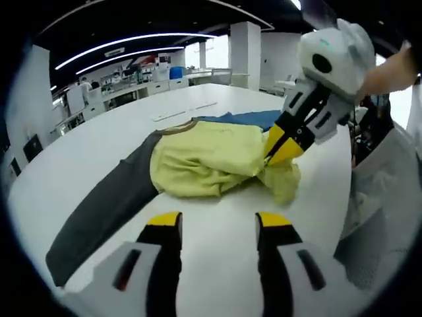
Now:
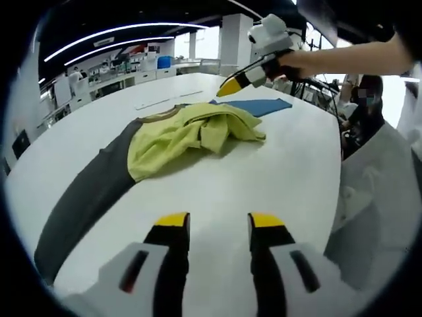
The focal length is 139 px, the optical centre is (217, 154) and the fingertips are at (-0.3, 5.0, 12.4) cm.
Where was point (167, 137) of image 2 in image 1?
[186, 150]
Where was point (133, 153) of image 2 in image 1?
[155, 165]
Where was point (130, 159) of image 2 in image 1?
[152, 171]
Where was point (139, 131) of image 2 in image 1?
[159, 143]
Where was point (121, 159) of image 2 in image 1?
[143, 171]
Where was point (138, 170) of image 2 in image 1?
[160, 182]
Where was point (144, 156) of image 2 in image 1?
[165, 169]
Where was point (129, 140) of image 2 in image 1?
[150, 153]
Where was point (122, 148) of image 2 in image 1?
[143, 160]
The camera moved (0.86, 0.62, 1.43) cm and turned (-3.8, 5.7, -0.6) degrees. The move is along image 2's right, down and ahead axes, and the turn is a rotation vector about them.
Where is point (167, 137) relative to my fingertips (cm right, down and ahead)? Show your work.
Match in image 1: (186, 150)
Lens distortion: small
With the camera's turn undone = (186, 150) rotated by (3.8, -5.7, 0.6) degrees = (171, 140)
Disparity in x = 171 - 167 = 4 px, too small to triangulate
Estimated depth ≈ 22.3 cm
Right of the camera ≈ -8.4 cm
Down from the camera ≈ -3.0 cm
From the fingertips = (right, down, depth) - fingertips = (-8.4, -3.0, 22.3) - (-0.3, 5.0, 12.4) = (-8.1, -8.0, 9.9) cm
Is that point where the fingertips would close? no
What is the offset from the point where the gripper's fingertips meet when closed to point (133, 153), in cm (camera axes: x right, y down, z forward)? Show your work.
Match in image 1: (155, 165)
Lens distortion: too large to triangulate
Estimated depth ≈ 21.9 cm
Right of the camera ≈ -15.2 cm
Down from the camera ≈ -0.2 cm
From the fingertips = (right, down, depth) - fingertips = (-15.2, -0.2, 21.9) - (-0.3, 5.0, 12.4) = (-14.9, -5.2, 9.5) cm
Is that point where the fingertips would close? no
